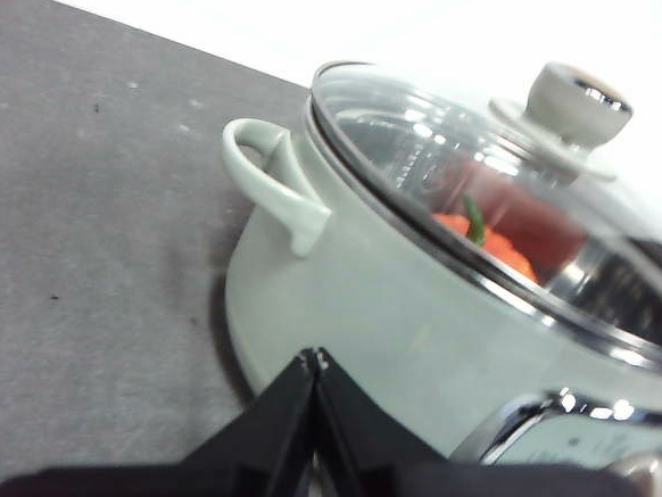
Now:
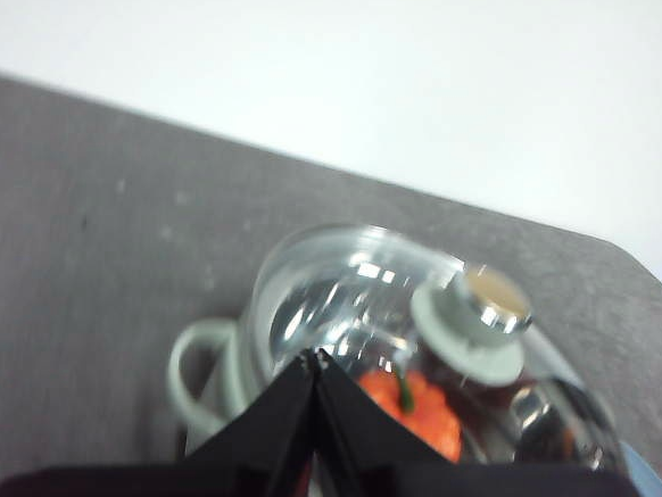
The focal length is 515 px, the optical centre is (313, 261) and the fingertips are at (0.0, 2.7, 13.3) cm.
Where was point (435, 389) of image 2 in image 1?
[500, 236]
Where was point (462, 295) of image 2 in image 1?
[561, 73]
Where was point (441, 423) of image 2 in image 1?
[513, 262]
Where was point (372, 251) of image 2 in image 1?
[423, 108]
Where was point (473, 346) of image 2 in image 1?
[567, 142]
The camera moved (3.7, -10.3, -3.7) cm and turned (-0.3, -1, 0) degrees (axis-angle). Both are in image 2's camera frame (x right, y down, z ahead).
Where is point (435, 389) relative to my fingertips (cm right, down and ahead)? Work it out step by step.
In image 1: (500, 236)
Lens distortion: small
Without the rotation = (500, 236) rotated by (0.3, 1, 0) degrees = (510, 233)
Shift in y = 233 - 389 = -156 px
Pixels from centre = 233 - 261 = -28 px
Depth = (focal length * move down - pixels from centre * move ahead) / shift = (515 * (-10.3) - (-28) * (-3.7)) / (-156) = (-5304.5 - 103.6) / (-156) = -5408.1 / (-156) = 34.7 cm
Right of the camera = (x - centre x) * depth / focal length = (435 - 313) * 34.7 / 515 = 8.2 cm
Down from the camera = (y - centre y) * depth / focal length = (389 - 261) * 34.7 / 515 = 8.6 cm
From the fingertips = (right, down, depth) - fingertips = (8.2, 8.6, 34.7) - (0.0, 2.7, 13.3) = (8.2, 5.9, 21.4) cm
Would closing now pinch that exact spot? no
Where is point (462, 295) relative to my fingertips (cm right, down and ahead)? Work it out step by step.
In image 1: (561, 73)
Lens distortion: small
Without the rotation = (561, 73) rotated by (0.3, 1, 0) degrees = (573, 68)
Shift in y = 68 - 295 = -227 px
Pixels from centre = 68 - 261 = -193 px
Depth = (focal length * move down - pixels from centre * move ahead) / shift = (515 * (-10.3) - (-193) * (-3.7)) / (-227) = (-5304.5 - 714.1) / (-227) = -6018.6 / (-227) = 26.5 cm
Right of the camera = (x - centre x) * depth / focal length = (462 - 313) * 26.5 / 515 = 7.7 cm
Down from the camera = (y - centre y) * depth / focal length = (295 - 261) * 26.5 / 515 = 1.7 cm
From the fingertips = (right, down, depth) - fingertips = (7.7, 1.7, 26.5) - (0.0, 2.7, 13.3) = (7.7, -1.0, 13.2) cm
Would closing now pinch that exact spot? no
